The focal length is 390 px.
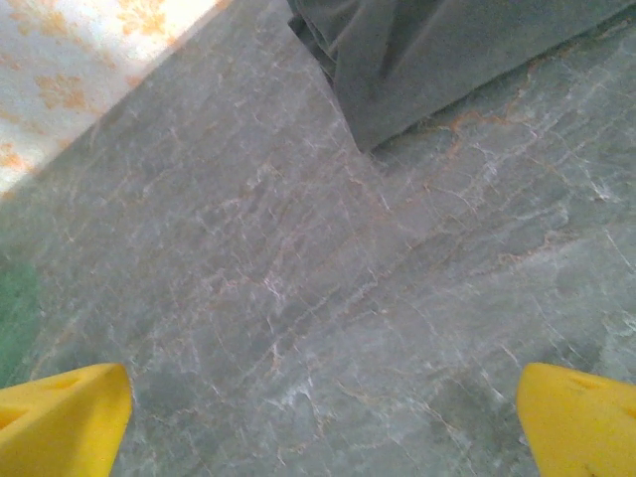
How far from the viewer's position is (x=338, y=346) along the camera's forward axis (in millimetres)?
221

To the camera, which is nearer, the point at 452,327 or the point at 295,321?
the point at 452,327

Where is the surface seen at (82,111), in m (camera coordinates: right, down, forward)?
(-0.292, -0.150, 0.469)

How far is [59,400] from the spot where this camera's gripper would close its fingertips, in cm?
5.4

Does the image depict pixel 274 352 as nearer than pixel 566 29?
No

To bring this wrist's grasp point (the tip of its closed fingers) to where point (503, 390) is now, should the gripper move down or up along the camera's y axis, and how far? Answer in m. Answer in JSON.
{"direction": "down", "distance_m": 0.035}

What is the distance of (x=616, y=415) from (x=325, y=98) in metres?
0.255

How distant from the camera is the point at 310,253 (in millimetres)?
248

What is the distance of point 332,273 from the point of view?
0.236 m

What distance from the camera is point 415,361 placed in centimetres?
19.7

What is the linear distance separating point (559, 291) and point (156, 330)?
0.274 metres

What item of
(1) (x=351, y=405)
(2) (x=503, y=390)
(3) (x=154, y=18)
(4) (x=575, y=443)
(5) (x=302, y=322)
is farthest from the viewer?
(3) (x=154, y=18)

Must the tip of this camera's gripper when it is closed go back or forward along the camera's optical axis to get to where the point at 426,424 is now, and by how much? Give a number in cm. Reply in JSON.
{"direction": "forward", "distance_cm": 9.2}

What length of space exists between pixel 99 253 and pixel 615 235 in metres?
0.401

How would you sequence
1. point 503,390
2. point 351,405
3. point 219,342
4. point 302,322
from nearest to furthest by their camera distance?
point 503,390
point 351,405
point 302,322
point 219,342

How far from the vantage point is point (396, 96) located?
0.712 ft

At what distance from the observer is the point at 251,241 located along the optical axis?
27.7 cm

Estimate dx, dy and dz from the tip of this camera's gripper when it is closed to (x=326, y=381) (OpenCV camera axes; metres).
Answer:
(0.002, 0.047, 0.125)

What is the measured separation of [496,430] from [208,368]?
18.1 cm

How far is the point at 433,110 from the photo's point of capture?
220 mm

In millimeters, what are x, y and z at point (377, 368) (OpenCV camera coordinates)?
(29, 71, 206)

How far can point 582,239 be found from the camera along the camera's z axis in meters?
0.175

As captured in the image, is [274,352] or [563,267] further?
[274,352]

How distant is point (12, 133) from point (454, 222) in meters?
0.539

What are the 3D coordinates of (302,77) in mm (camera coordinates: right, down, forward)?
(-15, -122, 299)

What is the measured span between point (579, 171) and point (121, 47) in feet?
1.466

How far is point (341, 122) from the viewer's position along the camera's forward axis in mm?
266
